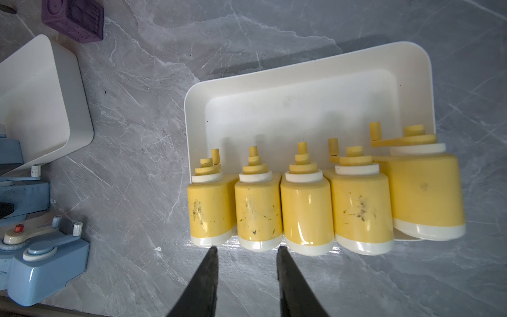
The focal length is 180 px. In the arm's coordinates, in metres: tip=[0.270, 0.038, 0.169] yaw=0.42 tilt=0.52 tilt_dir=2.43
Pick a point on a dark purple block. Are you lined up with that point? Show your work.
Dark purple block: pixel (74, 17)
Where the gripper would land: (267, 213)
Gap right in the image ≈ -0.316 m
Gap up in the image ≈ 0.254 m
Image right, in the arm's axes = (cos(yaw), sin(yaw)) = (cos(0.42), sin(0.42)) = (0.913, 0.408)
Image up, in the arm's axes = (-sin(yaw), cos(yaw)) = (-0.408, 0.913)
Move = gap right × image right + gap up × image up = -0.316 × (0.913, 0.408) + 0.254 × (-0.408, 0.913) = (-0.392, 0.103) m
New position = tip + move = (0.270, 0.038) + (-0.392, 0.103) = (-0.122, 0.141) m
Distance to move = √((-0.392)² + 0.103²) = 0.405 m
Lined up (within 0.02 m)? 0.405 ≥ 0.02, so no
